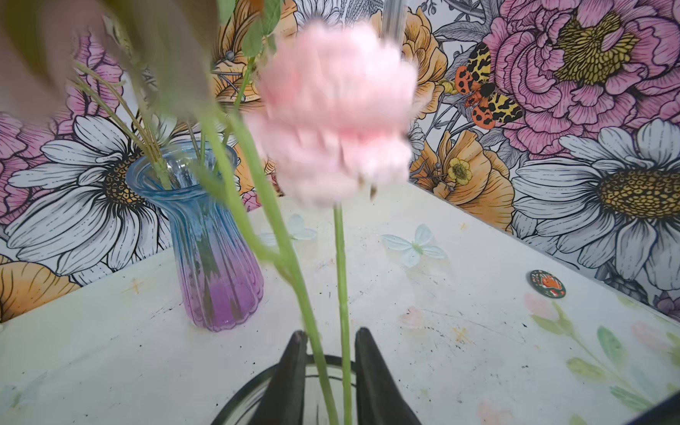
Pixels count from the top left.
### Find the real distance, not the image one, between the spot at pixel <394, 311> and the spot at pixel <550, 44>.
48.3 cm

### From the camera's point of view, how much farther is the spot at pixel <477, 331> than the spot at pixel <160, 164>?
12.4 cm

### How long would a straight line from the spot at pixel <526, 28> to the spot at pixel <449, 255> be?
39.2 cm

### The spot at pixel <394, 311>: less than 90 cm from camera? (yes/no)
yes

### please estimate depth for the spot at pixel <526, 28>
44.2 cm

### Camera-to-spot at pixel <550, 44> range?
42.9 cm

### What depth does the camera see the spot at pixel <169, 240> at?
48.9 cm

